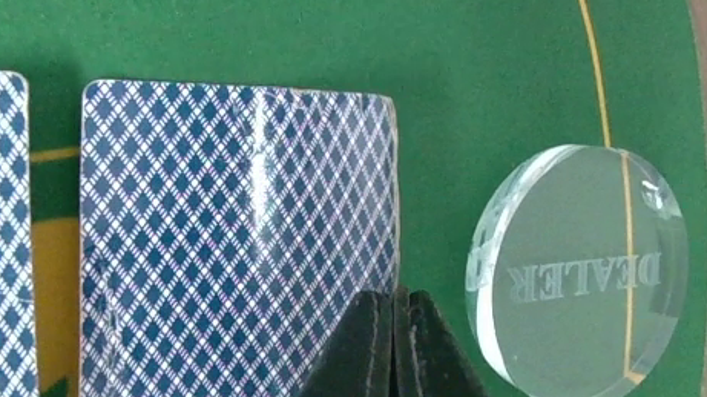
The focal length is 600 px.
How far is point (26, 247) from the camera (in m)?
0.086
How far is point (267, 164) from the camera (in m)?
0.102
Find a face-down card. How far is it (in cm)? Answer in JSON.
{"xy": [240, 265], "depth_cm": 10.0}
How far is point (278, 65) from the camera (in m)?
0.111
